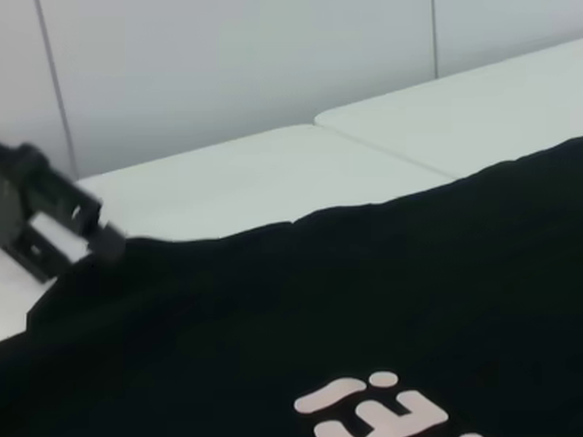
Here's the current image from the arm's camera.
Q1. How much greater is the camera distance to the spot at pixel 221,222 than to the spot at pixel 199,284? Tell me briefly.
A1. About 109 mm further away.

Q2. How much greater is the camera distance to the spot at pixel 541,198 than to the spot at pixel 268,407? Tell me briefly.
A2. About 187 mm further away.

Q3. How much greater is the camera distance to the spot at pixel 230,47 than to the spot at pixel 449,230? Tell me briefly.
A3. About 273 mm further away.

Q4. Where along the depth axis is the spot at pixel 550,209, counting from the camera? Answer in a sentence.
A4. Its depth is about 577 mm.

Q5. Not the pixel distance, the real one: how far is the spot at pixel 199,284 from the spot at pixel 550,209? Answer in a sentence.
A5. The distance is about 234 mm.

Q6. How distant is the spot at pixel 541,198 from the spot at pixel 230,47? Tell me briefly.
A6. Best guess: 365 mm.

